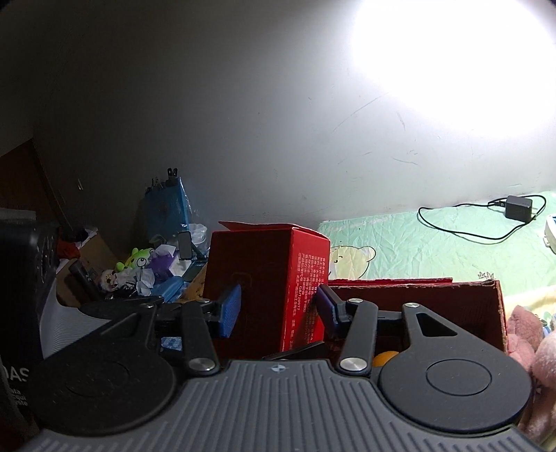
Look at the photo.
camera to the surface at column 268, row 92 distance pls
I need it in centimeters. 57.3 centimeters
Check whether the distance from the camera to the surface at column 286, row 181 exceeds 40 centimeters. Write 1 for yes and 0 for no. 1
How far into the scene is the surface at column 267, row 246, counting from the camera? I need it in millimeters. 138 millimeters
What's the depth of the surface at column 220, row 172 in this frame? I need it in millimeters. 764 millimeters
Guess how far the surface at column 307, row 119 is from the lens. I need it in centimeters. 57.6 centimeters
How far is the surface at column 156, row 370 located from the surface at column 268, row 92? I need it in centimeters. 63.2 centimeters
